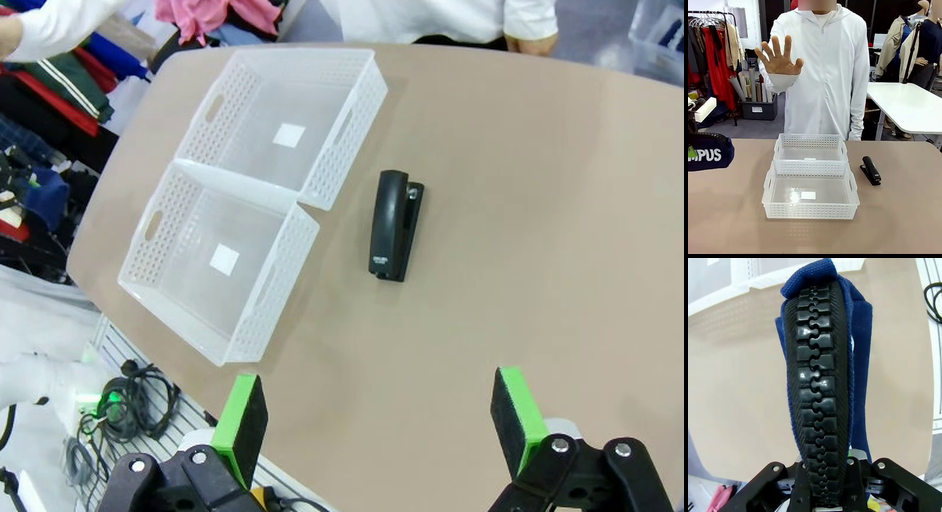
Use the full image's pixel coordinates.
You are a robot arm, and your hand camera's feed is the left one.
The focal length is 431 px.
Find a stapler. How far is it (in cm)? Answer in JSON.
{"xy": [393, 223], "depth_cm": 44.7}
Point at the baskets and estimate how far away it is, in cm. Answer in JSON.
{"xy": [184, 288], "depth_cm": 62.7}
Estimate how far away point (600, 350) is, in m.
0.364
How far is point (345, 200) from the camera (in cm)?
54.1
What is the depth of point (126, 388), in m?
0.797
